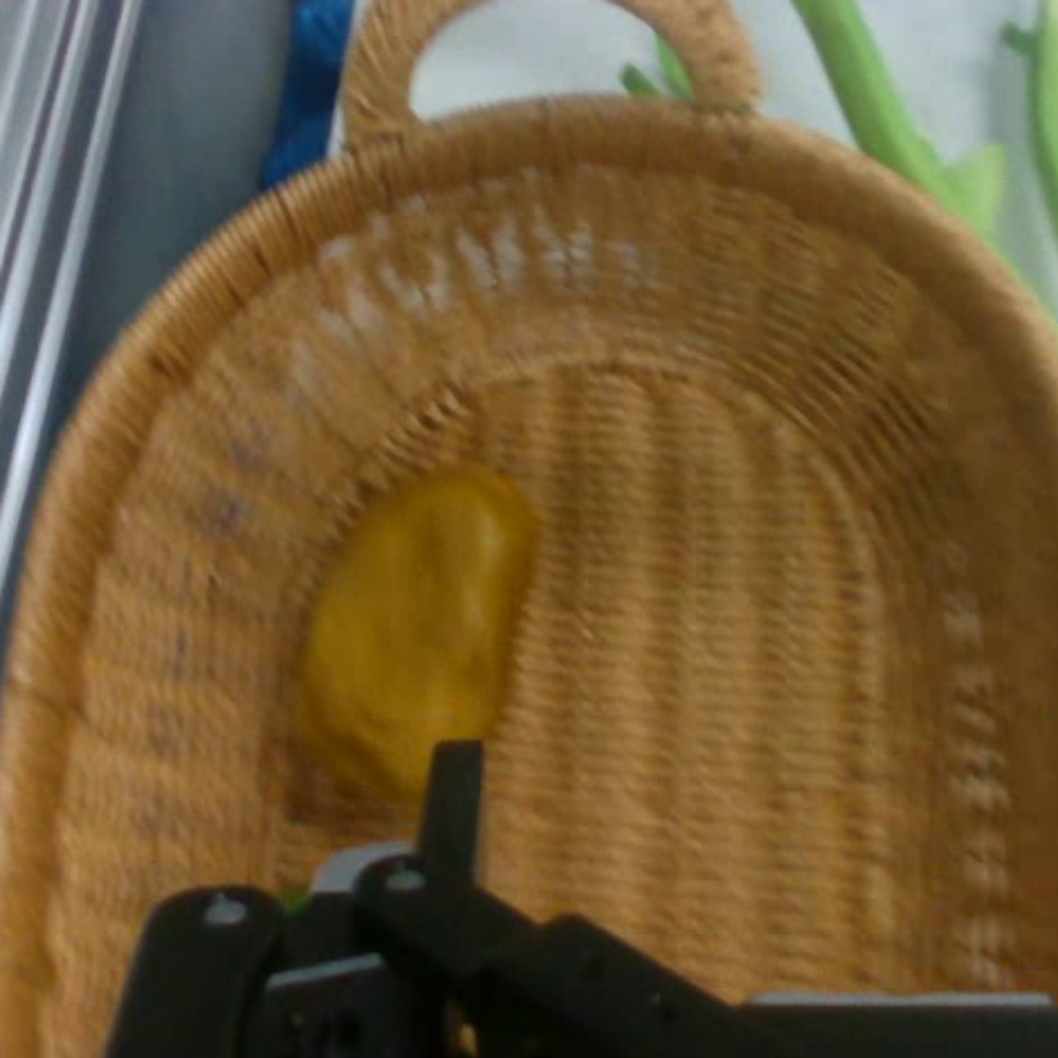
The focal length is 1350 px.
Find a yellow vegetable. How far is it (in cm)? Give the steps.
Location: (409, 641)
Endpoints: (378, 789), (449, 469)
Size in pixels = √((449 - 378)² + (789 - 469)²) = 328 px
Actual size ≈ 8.8 cm
Depth = focal length · actual size / size in pixels = 1350 · 8.8 / 328 = 36.2 cm
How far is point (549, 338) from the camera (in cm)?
42.2
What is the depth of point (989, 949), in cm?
33.7
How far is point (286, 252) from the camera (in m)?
0.399
